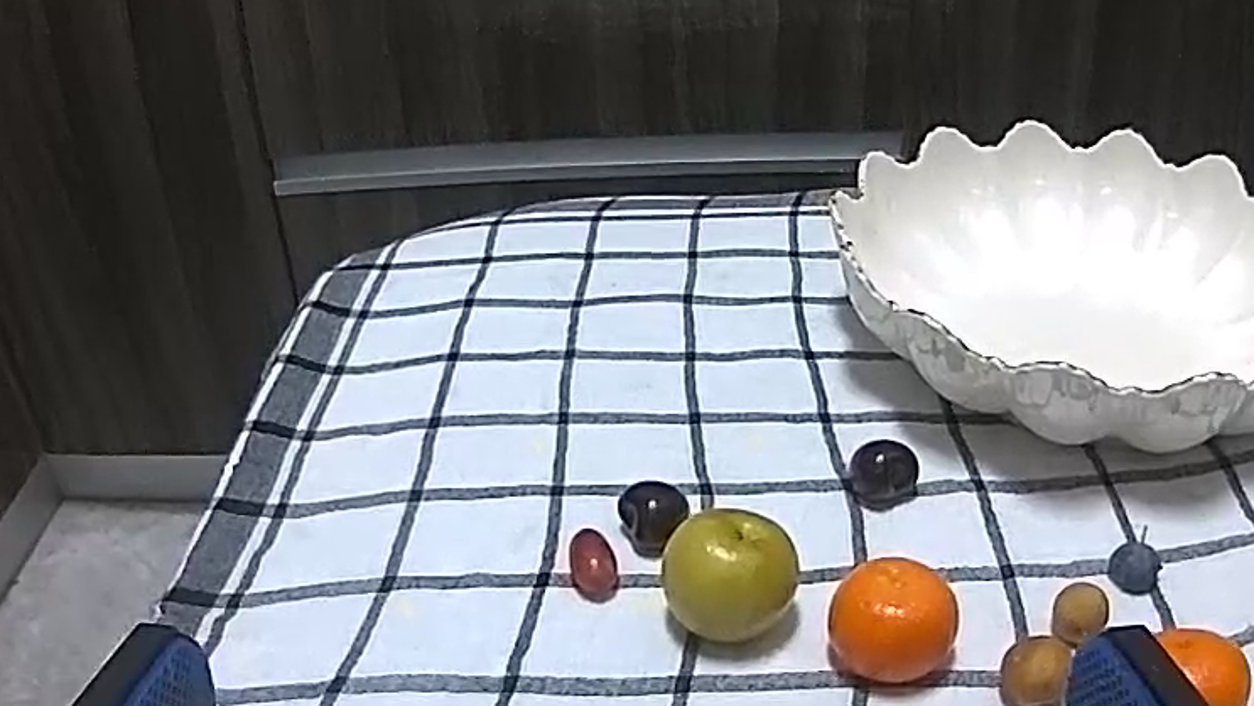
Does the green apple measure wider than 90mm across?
No

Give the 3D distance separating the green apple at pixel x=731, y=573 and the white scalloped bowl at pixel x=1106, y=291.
Around 339mm

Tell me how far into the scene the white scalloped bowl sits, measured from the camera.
Around 559mm

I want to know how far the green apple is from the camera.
Around 344mm

